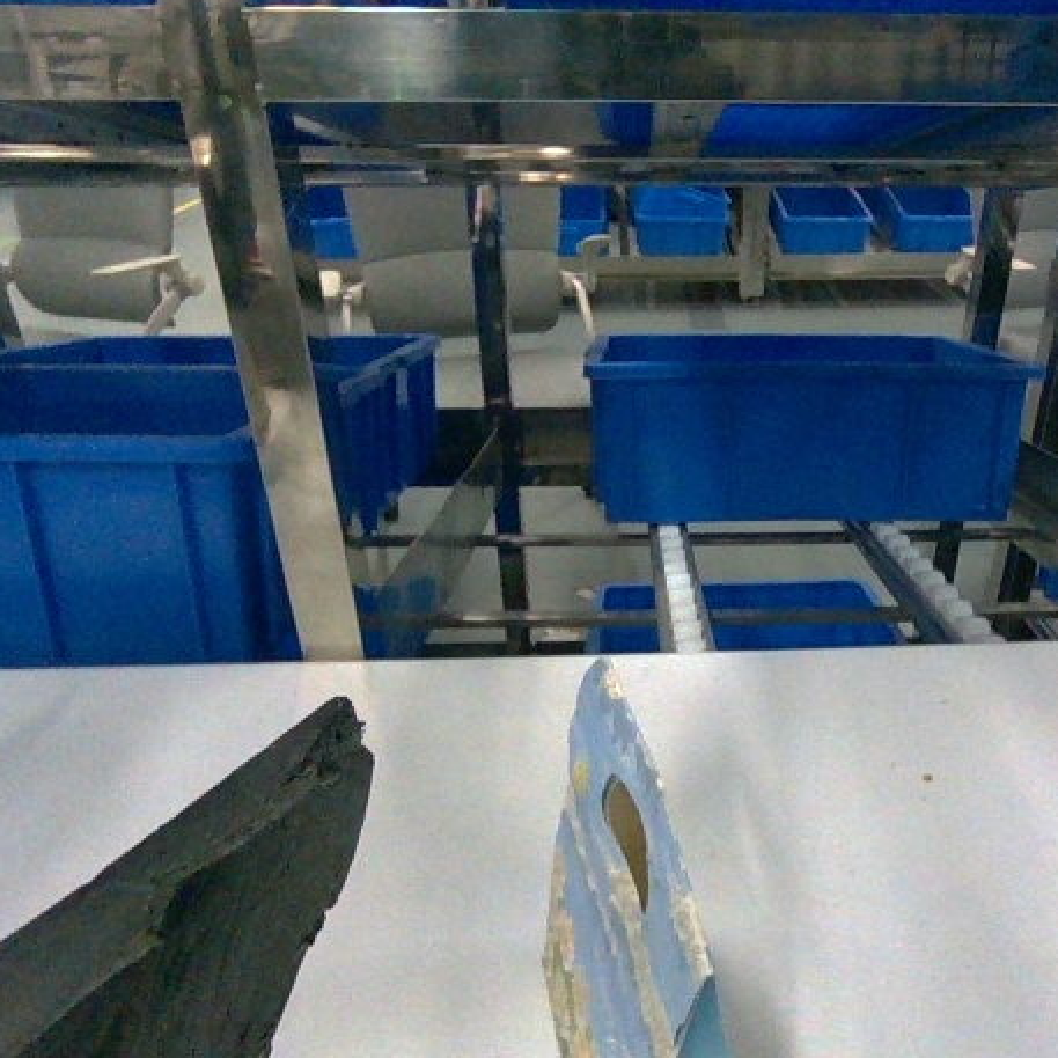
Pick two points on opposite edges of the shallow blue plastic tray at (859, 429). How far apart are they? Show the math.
True size: about 43.7 cm
Edges: (593, 429), (1017, 429)
Apparent size = 1017 - 593 = 424 px
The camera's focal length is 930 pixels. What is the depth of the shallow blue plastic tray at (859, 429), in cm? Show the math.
Depth = focal length * true size / apparent size = 930 * 43.7 / 424 = 95.9 cm
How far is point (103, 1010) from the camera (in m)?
0.061
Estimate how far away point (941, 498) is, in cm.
98.3
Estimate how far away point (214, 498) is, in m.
0.595
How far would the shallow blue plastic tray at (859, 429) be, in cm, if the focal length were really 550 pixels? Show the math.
Depth = focal length * true size / apparent size = 550 * 43.7 / 424 = 56.7 cm
